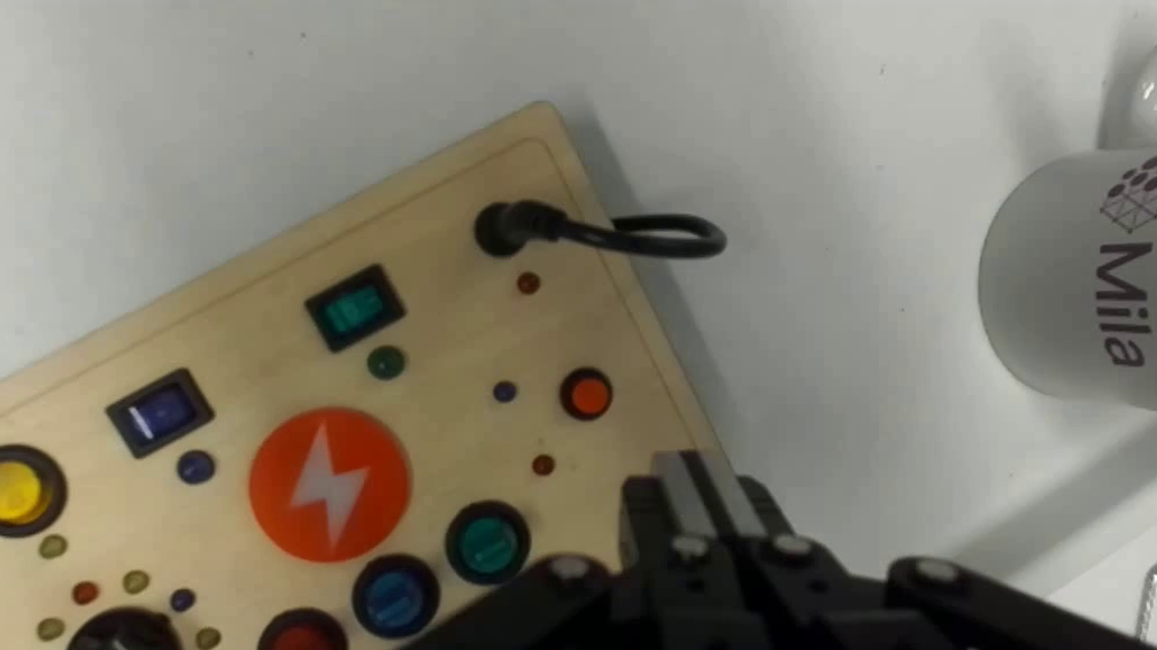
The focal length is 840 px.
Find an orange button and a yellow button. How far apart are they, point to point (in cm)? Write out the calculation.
Orange button: pixel (588, 386), depth ≈ 21.8 cm
Yellow button: pixel (10, 492), depth ≈ 19.9 cm
Offset in the image plane ≈ 14.0 cm
Depth offset = 21.8 - 19.9 = 1.9 cm
Distance = sqrt(offset in the image plane^2 + depth offset^2) = sqrt(14.0^2 + 1.9^2) = 14.1 cm
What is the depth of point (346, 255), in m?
0.209
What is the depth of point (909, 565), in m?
0.126
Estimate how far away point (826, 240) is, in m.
0.261
